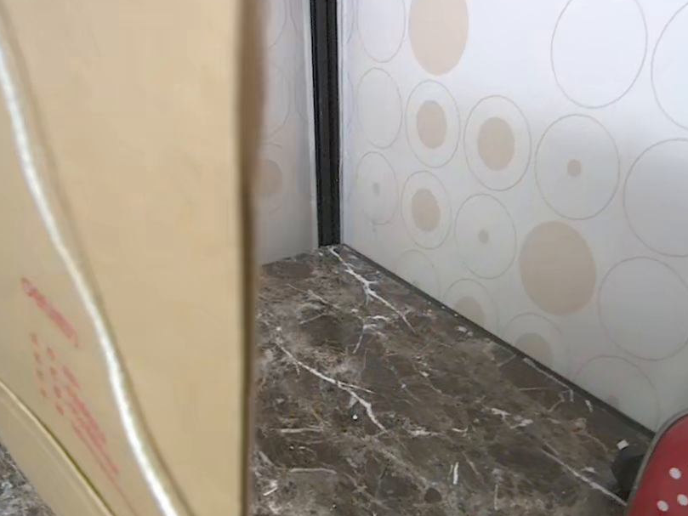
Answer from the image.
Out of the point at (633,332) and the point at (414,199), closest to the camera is the point at (633,332).
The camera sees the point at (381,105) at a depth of 845 millimetres.
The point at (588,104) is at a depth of 578 millimetres.
